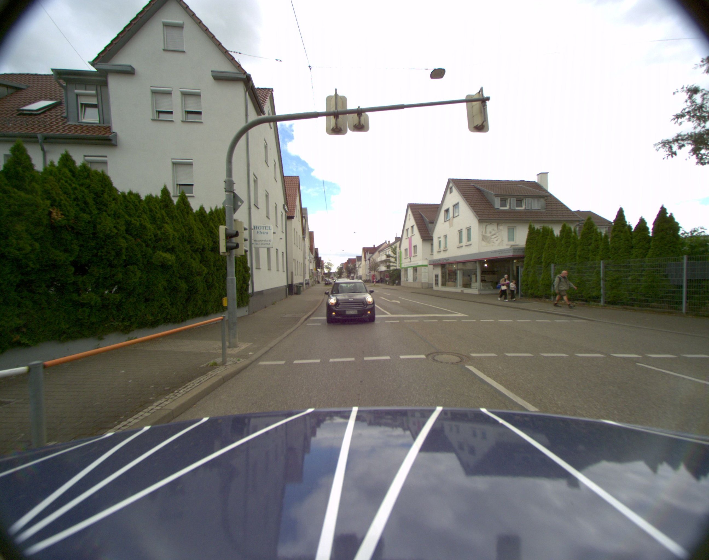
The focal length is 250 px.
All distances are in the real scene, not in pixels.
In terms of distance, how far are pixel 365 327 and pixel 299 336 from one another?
2.32m

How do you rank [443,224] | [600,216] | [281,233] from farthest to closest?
[600,216] → [443,224] → [281,233]

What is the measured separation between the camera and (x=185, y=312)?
6991 millimetres

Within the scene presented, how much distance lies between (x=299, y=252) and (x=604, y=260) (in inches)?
951

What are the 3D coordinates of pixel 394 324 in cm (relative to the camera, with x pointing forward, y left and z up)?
(928, -145, -154)

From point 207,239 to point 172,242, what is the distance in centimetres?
138

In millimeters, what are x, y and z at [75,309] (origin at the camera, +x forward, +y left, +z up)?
(4556, 5123, -489)

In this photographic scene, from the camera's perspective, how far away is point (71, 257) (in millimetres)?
4389

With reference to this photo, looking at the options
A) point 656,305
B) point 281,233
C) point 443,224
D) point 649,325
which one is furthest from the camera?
point 443,224

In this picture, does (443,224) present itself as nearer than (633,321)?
No

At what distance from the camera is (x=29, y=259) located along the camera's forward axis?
3.90 meters

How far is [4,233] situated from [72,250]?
0.81 metres

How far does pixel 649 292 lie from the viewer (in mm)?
9933

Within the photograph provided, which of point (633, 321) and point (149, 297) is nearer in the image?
point (149, 297)

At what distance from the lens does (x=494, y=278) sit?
2587 cm

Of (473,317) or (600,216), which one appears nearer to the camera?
(473,317)

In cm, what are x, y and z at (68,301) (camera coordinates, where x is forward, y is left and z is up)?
(449, 518, -34)

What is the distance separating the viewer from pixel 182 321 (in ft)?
22.9

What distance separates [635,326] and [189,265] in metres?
14.1

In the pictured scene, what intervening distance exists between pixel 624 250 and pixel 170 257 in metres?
16.9

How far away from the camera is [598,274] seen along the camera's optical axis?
11643 mm

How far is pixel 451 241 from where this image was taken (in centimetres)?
2566

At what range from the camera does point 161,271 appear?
19.3 feet
